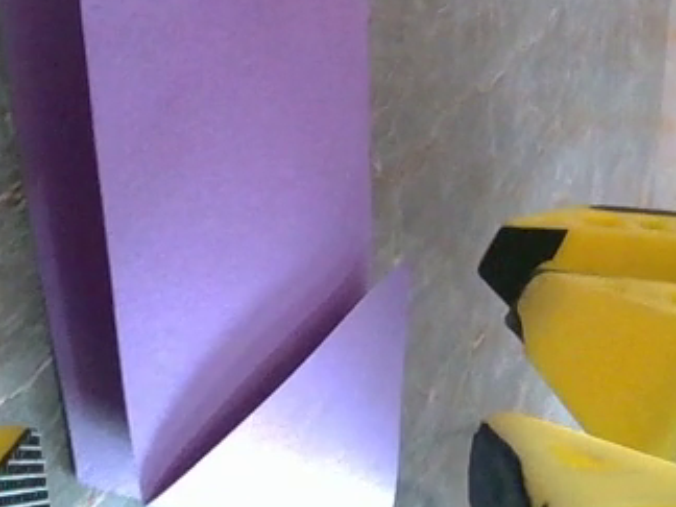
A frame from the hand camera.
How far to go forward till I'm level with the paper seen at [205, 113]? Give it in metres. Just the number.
0.045
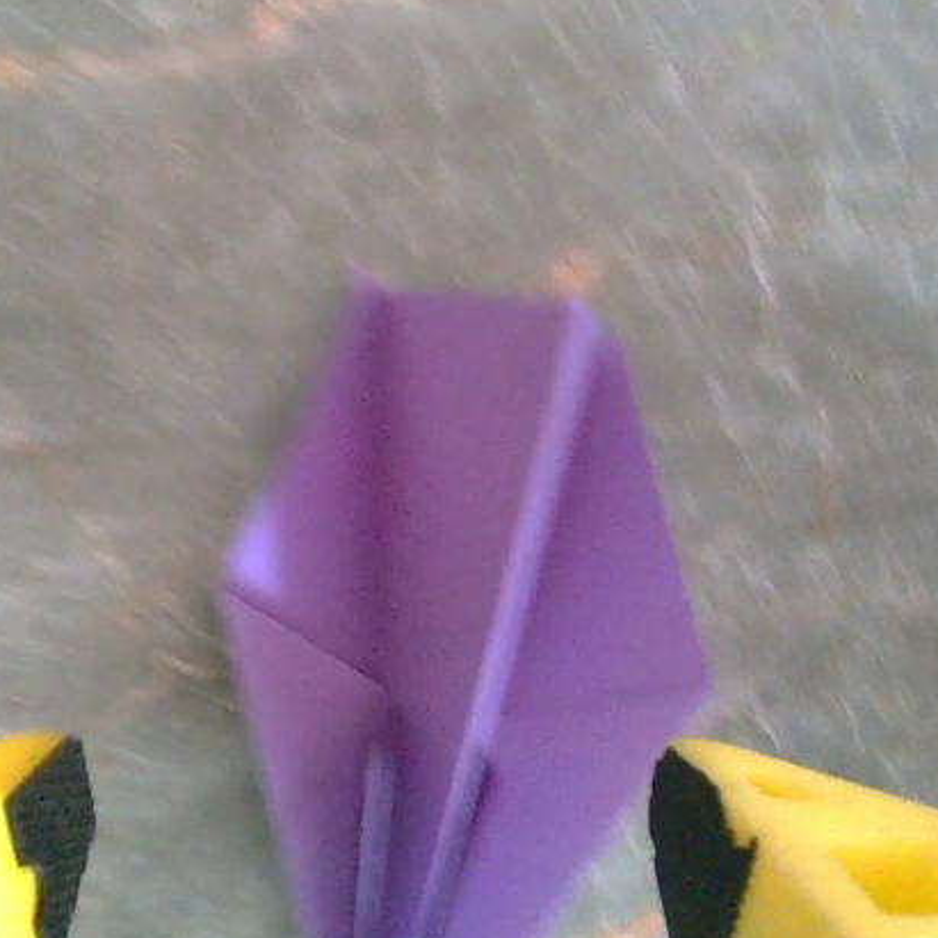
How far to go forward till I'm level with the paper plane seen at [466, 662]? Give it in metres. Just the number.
0.090
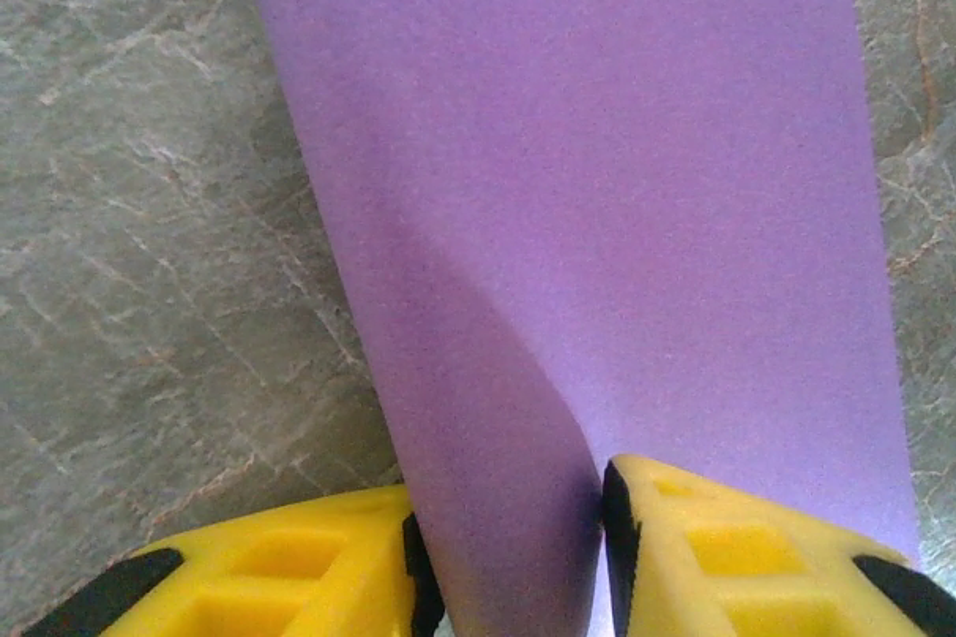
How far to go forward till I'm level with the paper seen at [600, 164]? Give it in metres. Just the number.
0.017
